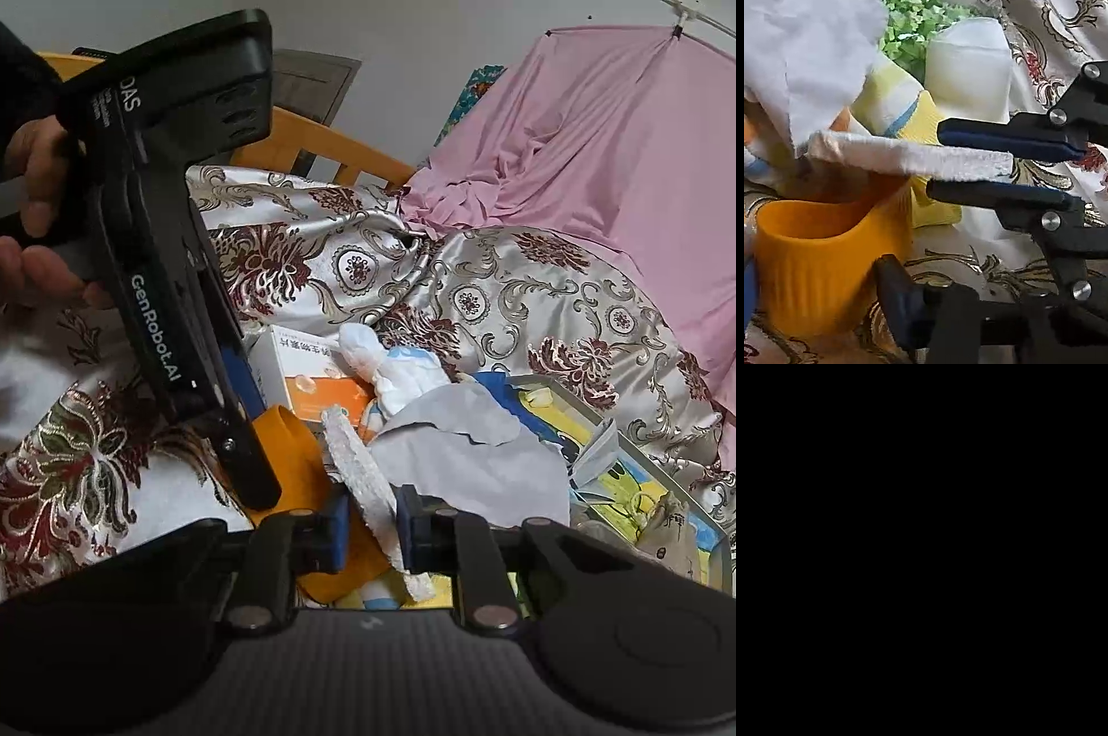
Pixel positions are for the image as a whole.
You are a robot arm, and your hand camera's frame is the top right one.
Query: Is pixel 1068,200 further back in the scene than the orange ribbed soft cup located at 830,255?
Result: Yes.
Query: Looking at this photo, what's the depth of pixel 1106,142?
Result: Depth: 17.1 cm.
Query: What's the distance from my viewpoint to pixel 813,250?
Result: Approximately 13.1 cm.
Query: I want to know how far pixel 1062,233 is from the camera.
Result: Approximately 15.7 cm.
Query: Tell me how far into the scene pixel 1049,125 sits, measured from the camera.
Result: That's 17.2 cm.
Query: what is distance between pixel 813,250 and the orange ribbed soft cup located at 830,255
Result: About 0.6 cm apart.
